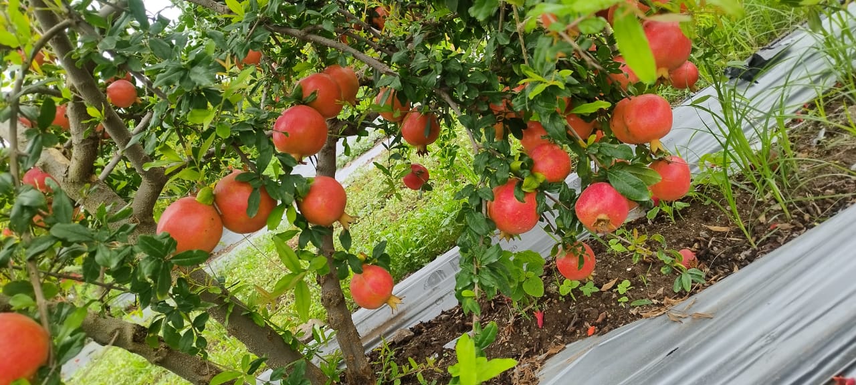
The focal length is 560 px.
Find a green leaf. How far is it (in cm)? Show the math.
Location: (634, 45)
Edges: (618, 7), (650, 84)
Size in the image = √((650 − 618)² + (84 − 7)²) = 83 px
Actual size ≈ 6.2 cm
Distance from the camera = focal length × actual size / size in the image = 560 × 6.2 / 83 = 41.8 cm
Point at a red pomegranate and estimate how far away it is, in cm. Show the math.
Location: (192, 225)
Edges: (161, 214), (222, 235)
Size in the image = √((222 − 161)² + (235 − 214)²) = 65 px
Actual size ≈ 7.9 cm
Distance from the camera = focal length × actual size / size in the image = 560 × 7.9 / 65 = 68.1 cm
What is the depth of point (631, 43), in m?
0.412
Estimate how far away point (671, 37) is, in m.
0.676
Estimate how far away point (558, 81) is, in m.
0.618
